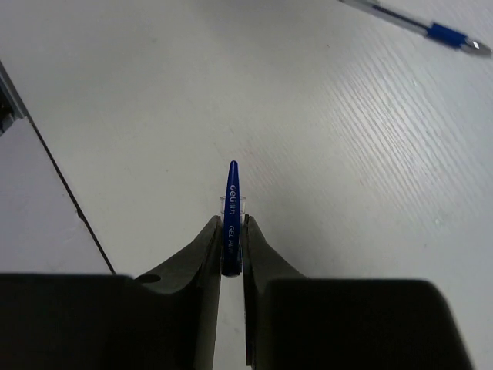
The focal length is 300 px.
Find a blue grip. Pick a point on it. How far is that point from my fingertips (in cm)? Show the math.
Where the fingertips would meet: at (233, 223), depth ≈ 14.9 cm
Blue grip: at (439, 32), depth ≈ 24.6 cm
Ahead = object depth - fingertip depth = 24.6 - 14.9 = 9.7 cm
Right of the fingertips ≈ 16.5 cm
Down from the fingertips ≈ -14.6 cm
Straight-line distance = √(ahead² + right² + down²) = √(9.7² + 16.5² + (-14.6)²) = 24.1 cm
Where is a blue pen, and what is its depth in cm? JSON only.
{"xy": [232, 253], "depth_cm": 12.0}
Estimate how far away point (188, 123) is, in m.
0.326
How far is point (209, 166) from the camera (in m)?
0.322
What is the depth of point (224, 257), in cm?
12.0
